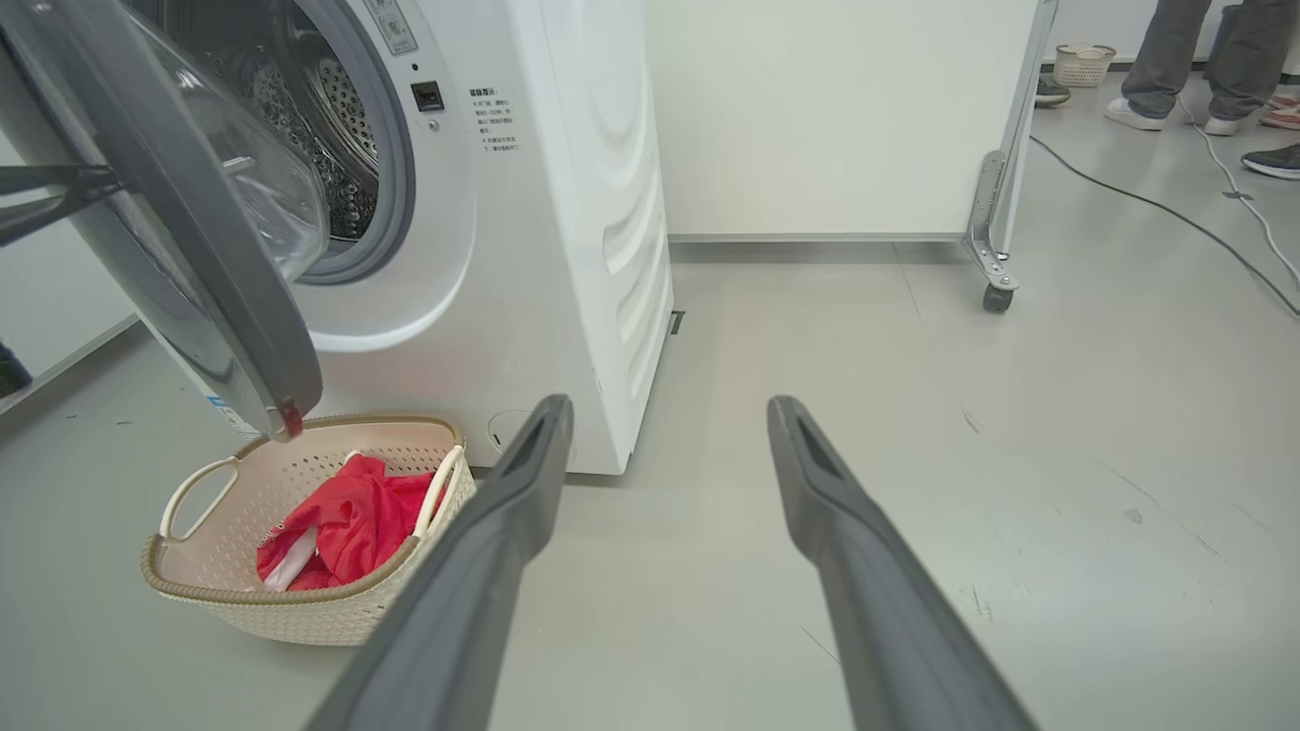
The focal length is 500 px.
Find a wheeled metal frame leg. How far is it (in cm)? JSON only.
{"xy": [977, 242], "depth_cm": 86.8}
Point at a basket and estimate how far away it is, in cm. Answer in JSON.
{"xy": [200, 561], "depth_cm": 48.3}
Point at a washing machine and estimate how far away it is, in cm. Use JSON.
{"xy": [386, 153], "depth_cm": 40.9}
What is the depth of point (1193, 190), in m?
1.096
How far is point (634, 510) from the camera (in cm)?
59.7
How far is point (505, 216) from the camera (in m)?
0.412
